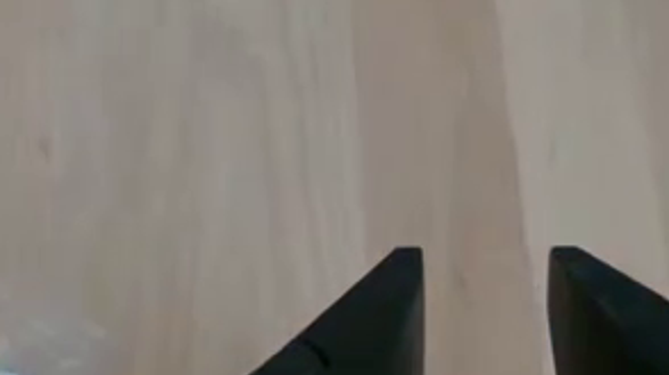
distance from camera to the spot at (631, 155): 22.9 cm
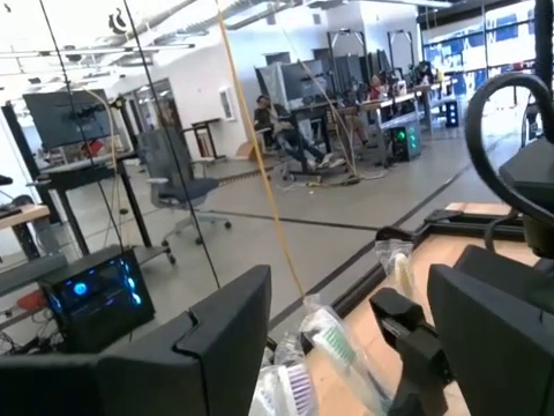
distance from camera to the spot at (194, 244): 352.3 cm
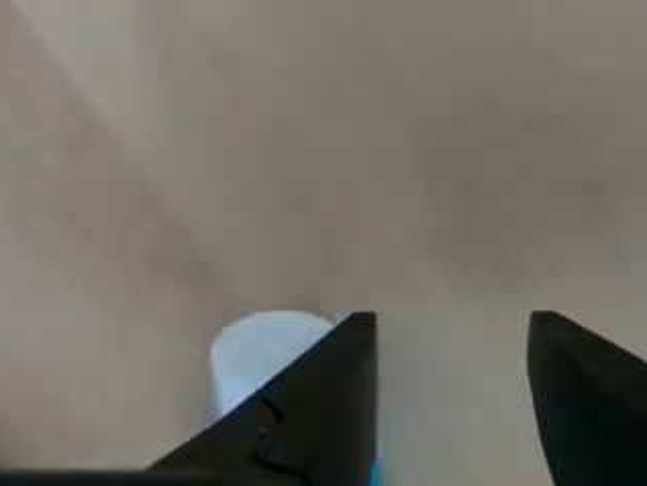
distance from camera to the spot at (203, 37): 11.5 cm
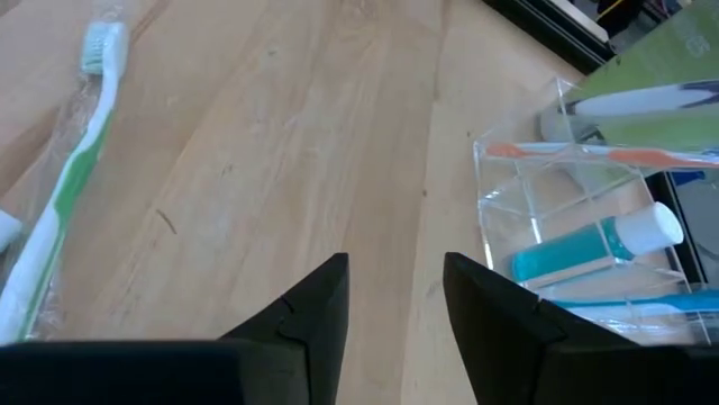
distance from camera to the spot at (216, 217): 17.4 cm
